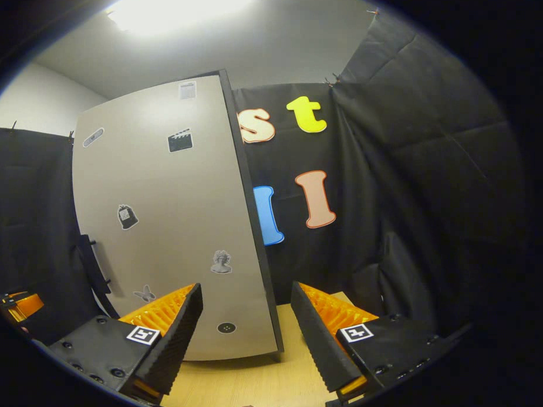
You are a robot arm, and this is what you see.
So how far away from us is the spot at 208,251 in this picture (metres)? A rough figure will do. about 0.31 m
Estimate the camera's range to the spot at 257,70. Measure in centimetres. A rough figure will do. about 99 cm
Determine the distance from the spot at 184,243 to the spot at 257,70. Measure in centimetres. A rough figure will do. about 133 cm
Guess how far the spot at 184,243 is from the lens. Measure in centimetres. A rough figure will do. about 30 cm
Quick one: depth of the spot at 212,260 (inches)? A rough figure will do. about 12 in
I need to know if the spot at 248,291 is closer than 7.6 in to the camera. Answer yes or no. no
